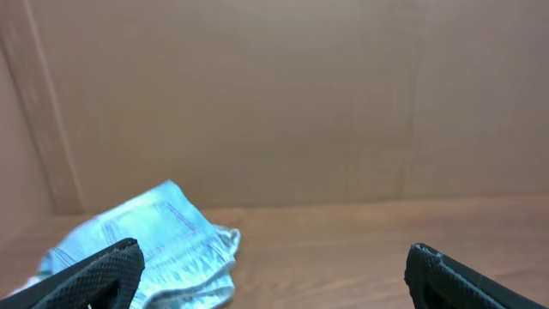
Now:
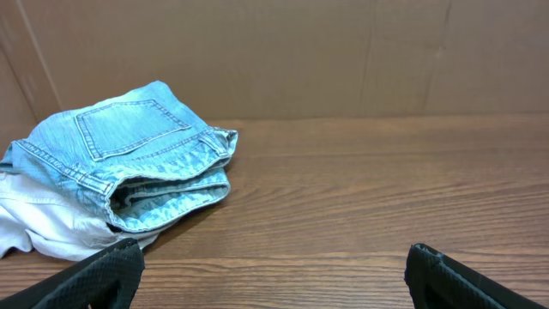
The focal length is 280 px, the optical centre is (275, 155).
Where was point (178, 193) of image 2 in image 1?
[191, 297]
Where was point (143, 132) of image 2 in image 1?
[160, 237]
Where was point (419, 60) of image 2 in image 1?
[392, 155]
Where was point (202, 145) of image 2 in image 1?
[211, 250]
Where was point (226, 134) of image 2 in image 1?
[229, 234]
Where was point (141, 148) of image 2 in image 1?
[160, 254]
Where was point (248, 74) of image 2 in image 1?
[247, 170]
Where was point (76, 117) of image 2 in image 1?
[104, 225]
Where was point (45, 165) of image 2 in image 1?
hidden
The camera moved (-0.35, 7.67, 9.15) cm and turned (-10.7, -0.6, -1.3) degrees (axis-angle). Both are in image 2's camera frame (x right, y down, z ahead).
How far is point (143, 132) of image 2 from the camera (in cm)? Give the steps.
In image 1: (160, 237)
Lens distortion: small
Corrected for the turn = (160, 237) rotated by (10.7, 0.6, 1.3) degrees = (166, 180)
Shift in y = 180 − 132 = 48 px
Pixels from centre = 180 − 155 = 25 px
Depth = (focal length × move down − pixels from centre × move ahead) ÷ shift = (280 × 7.67 − 25 × 9.15) ÷ 48 = (2147.6 − 228.75) ÷ 48 = 1918.85 ÷ 48 = 40.0 cm
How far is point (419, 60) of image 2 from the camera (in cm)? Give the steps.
In image 1: (392, 155)
Lens distortion: small
Corrected for the turn = (392, 155) rotated by (10.7, 0.6, 1.3) degrees = (398, 105)
Shift in y = 105 − 60 = 45 px
Pixels from centre = 105 − 155 = -50 px
Depth = (focal length × move down − pixels from centre × move ahead) ÷ shift = (280 × 7.67 − (-50) × 9.15) ÷ 45 = (2147.6 − (-457.5)) ÷ 45 = 2605.1 ÷ 45 = 57.9 cm
